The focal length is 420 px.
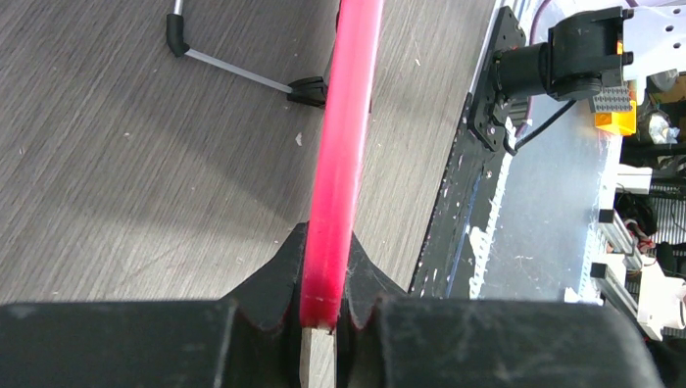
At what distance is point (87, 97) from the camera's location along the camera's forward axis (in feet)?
0.765

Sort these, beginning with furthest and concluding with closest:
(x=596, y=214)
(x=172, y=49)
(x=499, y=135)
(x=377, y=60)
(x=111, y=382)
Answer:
(x=596, y=214) → (x=499, y=135) → (x=377, y=60) → (x=172, y=49) → (x=111, y=382)

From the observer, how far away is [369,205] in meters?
0.397

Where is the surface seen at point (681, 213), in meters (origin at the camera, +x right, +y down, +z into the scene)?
(2.537, 0.141, 3.248)

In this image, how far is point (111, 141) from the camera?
0.242m

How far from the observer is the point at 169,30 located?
0.860 ft

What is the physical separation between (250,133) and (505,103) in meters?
0.380

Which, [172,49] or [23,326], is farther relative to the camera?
[172,49]

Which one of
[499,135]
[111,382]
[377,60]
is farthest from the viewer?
[499,135]

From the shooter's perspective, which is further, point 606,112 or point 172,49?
point 606,112

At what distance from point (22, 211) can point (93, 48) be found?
3.87 inches

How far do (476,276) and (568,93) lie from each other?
237 millimetres

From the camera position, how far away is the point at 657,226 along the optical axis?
131.09 inches

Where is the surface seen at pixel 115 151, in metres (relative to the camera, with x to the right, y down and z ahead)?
(-0.135, -0.025, 0.244)

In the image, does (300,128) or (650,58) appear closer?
(300,128)

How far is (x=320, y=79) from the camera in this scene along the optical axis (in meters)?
0.353

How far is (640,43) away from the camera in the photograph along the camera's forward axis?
42.7 cm

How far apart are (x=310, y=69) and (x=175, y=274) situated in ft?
0.625

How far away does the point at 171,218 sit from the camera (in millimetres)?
268

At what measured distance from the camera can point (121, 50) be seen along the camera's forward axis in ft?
0.802

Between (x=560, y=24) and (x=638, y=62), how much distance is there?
0.091 m

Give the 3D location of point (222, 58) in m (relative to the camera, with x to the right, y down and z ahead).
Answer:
(-0.084, -0.095, 0.291)

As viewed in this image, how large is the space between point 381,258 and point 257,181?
156 millimetres
